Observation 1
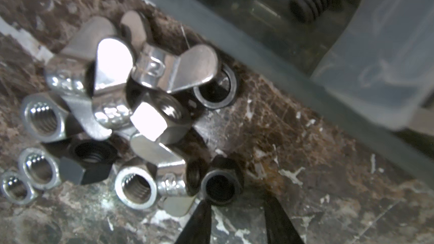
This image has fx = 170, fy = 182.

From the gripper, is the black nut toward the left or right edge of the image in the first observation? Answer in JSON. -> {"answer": "left"}
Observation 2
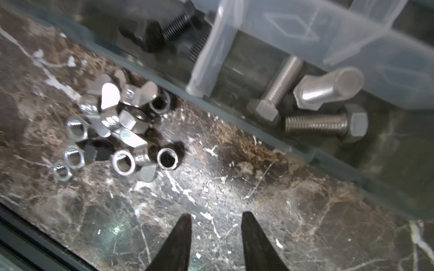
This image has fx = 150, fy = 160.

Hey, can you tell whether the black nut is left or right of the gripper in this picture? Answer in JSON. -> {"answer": "left"}
